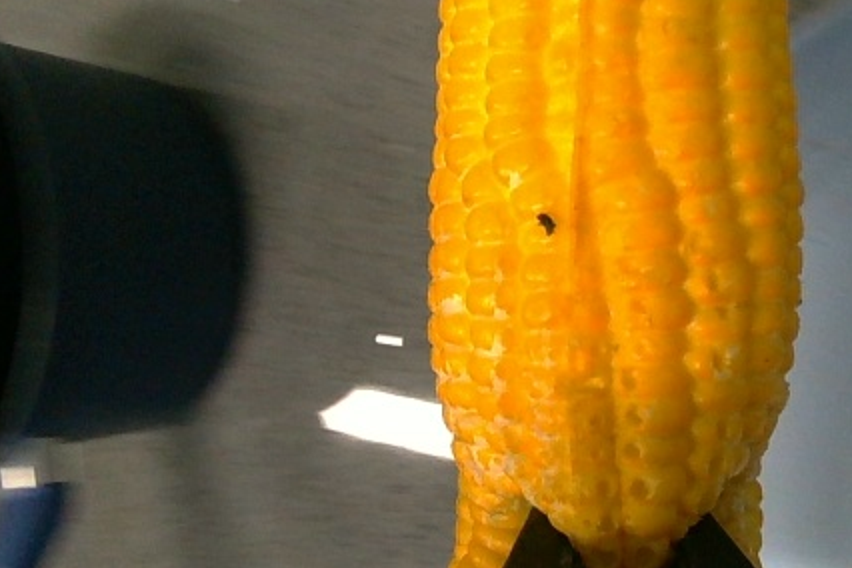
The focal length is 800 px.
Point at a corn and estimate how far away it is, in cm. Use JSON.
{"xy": [617, 189], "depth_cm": 8.4}
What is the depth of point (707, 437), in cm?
8.5
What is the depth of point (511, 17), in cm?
9.1
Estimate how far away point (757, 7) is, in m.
0.091
